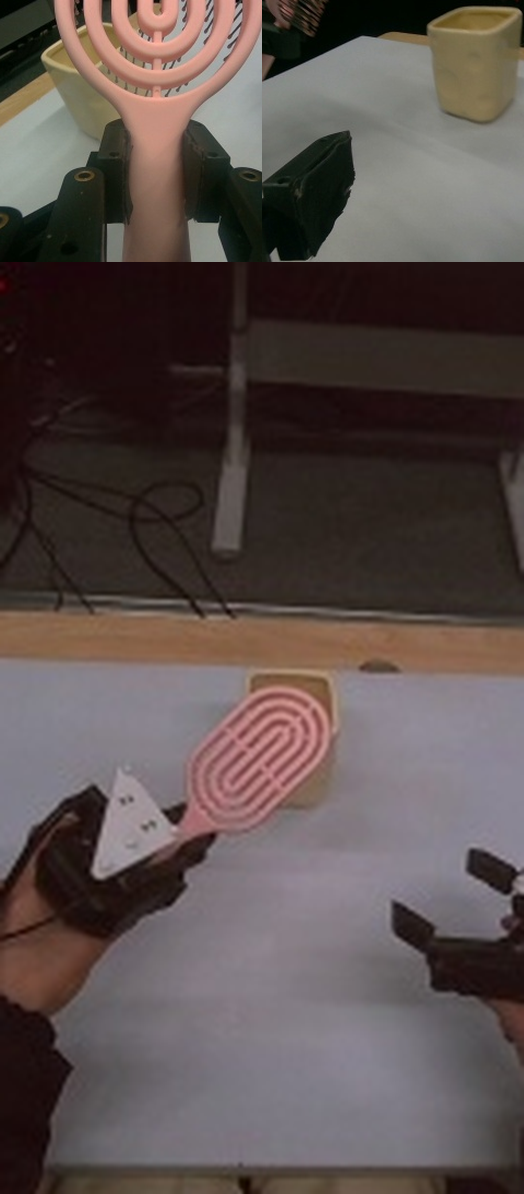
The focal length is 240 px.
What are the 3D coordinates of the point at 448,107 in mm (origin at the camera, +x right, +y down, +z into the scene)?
(69, -29, 291)

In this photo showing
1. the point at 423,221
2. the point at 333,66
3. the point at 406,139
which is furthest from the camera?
the point at 333,66

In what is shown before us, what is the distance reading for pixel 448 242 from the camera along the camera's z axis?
18.1cm

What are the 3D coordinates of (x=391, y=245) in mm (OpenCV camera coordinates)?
(-1, 91, 194)

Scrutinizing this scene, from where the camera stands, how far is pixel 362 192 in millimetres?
243

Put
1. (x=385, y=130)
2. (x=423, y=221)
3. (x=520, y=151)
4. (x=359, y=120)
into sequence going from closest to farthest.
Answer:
(x=423, y=221) → (x=520, y=151) → (x=385, y=130) → (x=359, y=120)

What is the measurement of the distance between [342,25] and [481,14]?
1.111 m

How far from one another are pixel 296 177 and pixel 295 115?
1.171 ft

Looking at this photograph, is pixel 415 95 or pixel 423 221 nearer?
pixel 423 221

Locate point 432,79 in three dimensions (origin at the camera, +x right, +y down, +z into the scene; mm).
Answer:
(65, -84, 387)

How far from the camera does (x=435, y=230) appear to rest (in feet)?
0.628

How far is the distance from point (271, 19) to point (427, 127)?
18.5 centimetres

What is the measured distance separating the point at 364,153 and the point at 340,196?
203 millimetres

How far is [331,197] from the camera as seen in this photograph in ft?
0.260

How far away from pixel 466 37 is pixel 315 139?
22.8cm

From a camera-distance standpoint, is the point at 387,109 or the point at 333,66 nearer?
the point at 387,109

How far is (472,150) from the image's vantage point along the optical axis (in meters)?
0.247

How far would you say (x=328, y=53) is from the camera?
600mm

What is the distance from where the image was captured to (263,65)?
22.2 centimetres

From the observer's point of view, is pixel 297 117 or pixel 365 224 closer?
pixel 365 224

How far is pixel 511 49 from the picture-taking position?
23.3cm

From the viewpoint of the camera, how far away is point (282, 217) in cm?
6.6

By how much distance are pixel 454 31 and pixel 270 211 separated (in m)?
0.215
